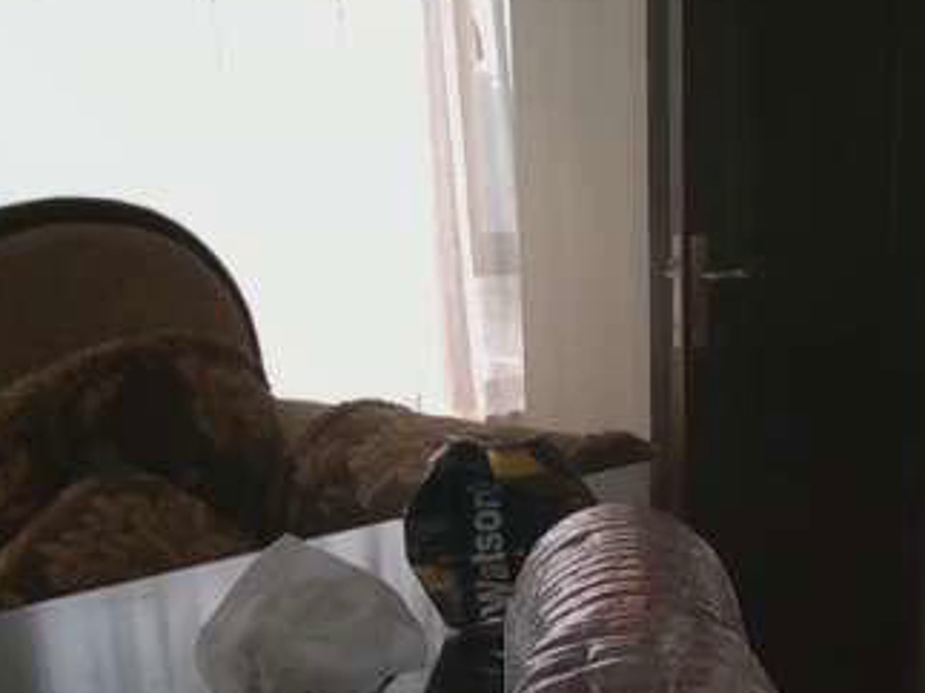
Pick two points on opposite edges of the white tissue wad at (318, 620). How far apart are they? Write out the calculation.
Physical size ~ 8.4 cm
Opposite edges: (208, 682), (383, 584)
Size in the image = sqrt((383 - 208)**2 + (682 - 584)**2) = 201 px
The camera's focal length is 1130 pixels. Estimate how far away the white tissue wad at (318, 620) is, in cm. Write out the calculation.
Distance = focal length * physical size / size in the image = 1130 * 8.4 / 201 = 47.2 cm
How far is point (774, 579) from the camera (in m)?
0.668
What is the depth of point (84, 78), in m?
2.350
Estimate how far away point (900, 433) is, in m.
2.778
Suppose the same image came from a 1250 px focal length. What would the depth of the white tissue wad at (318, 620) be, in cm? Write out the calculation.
Distance = focal length * physical size / size in the image = 1250 * 8.4 / 201 = 52.2 cm
